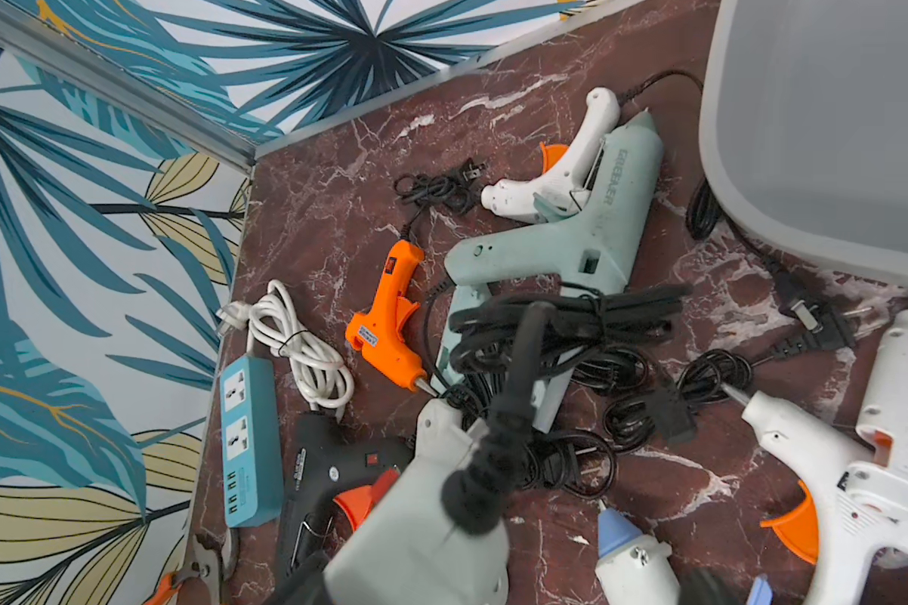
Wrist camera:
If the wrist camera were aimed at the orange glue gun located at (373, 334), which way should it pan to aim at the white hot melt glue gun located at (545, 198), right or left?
right
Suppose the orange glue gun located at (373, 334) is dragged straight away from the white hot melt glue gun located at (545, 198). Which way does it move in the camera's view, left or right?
left
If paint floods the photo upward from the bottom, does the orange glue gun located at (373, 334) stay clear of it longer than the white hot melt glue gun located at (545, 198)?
no
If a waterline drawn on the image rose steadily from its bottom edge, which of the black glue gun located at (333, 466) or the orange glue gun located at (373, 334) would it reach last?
the orange glue gun
